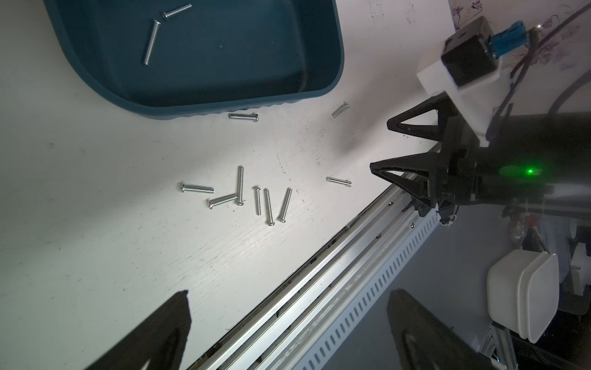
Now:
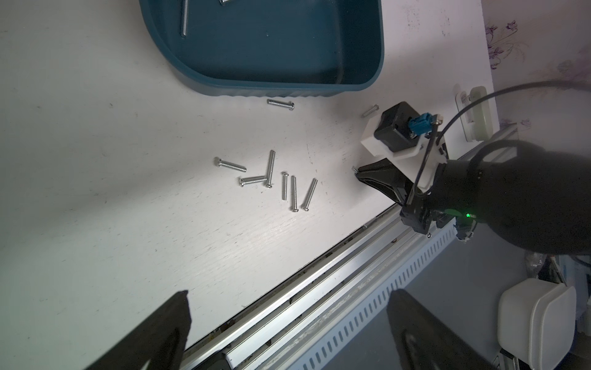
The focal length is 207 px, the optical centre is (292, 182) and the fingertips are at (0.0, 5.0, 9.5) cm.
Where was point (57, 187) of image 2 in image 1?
out of view
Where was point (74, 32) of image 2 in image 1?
out of view
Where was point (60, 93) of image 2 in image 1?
out of view
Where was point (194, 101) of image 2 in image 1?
[147, 127]
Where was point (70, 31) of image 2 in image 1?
out of view
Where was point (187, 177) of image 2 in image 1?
[149, 208]
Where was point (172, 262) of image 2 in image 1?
[144, 299]
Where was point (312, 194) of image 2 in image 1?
[288, 204]
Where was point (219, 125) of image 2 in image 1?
[178, 148]
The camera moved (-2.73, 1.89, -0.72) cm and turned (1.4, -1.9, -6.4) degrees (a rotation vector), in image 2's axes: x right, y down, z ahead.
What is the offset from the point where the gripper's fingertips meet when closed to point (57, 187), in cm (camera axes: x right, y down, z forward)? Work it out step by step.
Same point in image 1: out of view, so can't triangulate
Depth by eye ≈ 17.7 cm
Right of the camera = (x - centre x) · depth / focal length = (57 - 292) · 17.7 / 207 = -20.1 cm
Down from the camera = (y - centre y) · depth / focal length = (187 - 182) · 17.7 / 207 = 0.4 cm
Offset = (right, down, depth) - fingertips = (-20.1, 0.4, 17.7) - (0.0, 5.0, 9.5) = (-20.1, -4.6, 8.2) cm
Between the fingers? no
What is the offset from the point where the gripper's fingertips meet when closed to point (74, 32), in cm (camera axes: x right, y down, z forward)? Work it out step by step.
Same point in image 1: out of view, so can't triangulate
Depth by eye ≈ 17.8 cm
Right of the camera ≈ -18.8 cm
Down from the camera ≈ -12.1 cm
Offset = (right, down, depth) - fingertips = (-18.8, -12.1, 17.8) - (0.0, 5.0, 9.5) = (-18.8, -17.1, 8.3) cm
Between the fingers? no
